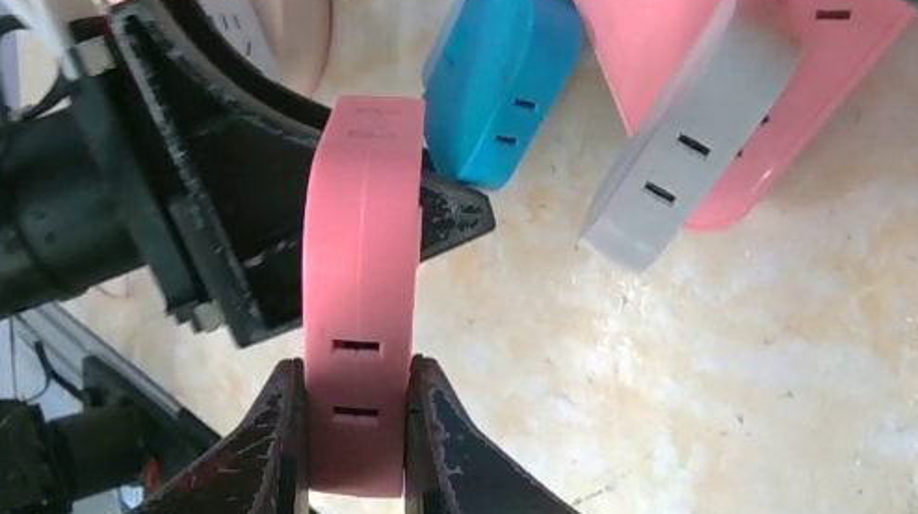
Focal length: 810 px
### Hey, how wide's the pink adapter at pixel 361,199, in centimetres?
About 1.6cm.

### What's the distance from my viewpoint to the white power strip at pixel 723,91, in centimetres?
About 16.0cm.

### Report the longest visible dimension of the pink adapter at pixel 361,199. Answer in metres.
About 0.067m.

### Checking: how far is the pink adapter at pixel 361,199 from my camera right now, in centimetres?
About 11.5cm.

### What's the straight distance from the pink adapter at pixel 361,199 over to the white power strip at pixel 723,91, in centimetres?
About 8.8cm.

